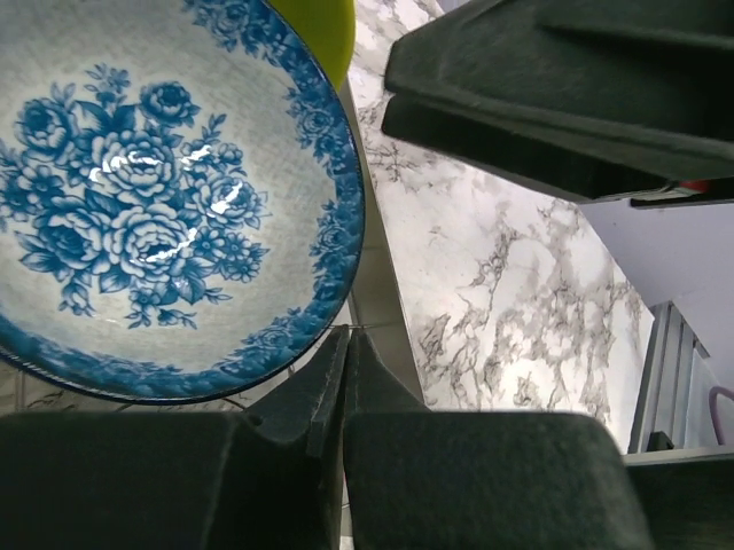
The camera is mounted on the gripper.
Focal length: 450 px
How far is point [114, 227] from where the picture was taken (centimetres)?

around 14 cm

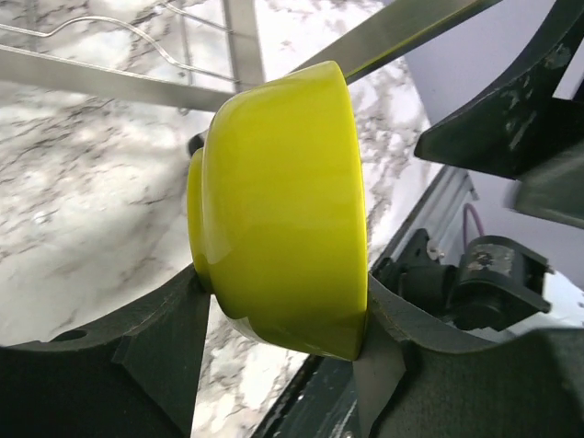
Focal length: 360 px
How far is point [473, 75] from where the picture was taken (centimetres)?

around 54 cm

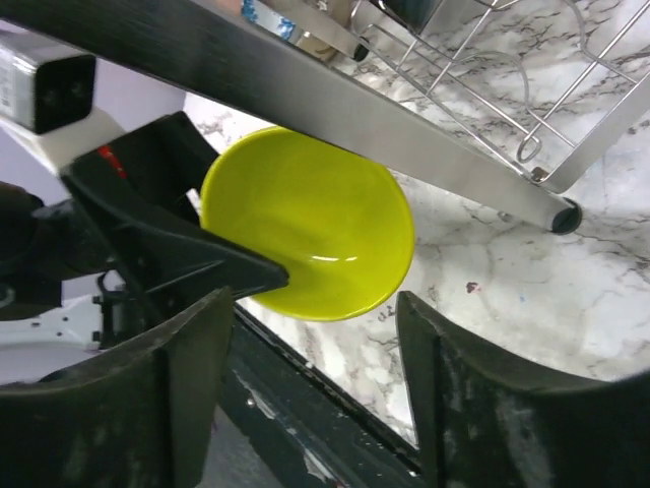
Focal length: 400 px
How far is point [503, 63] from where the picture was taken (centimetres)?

around 29 cm

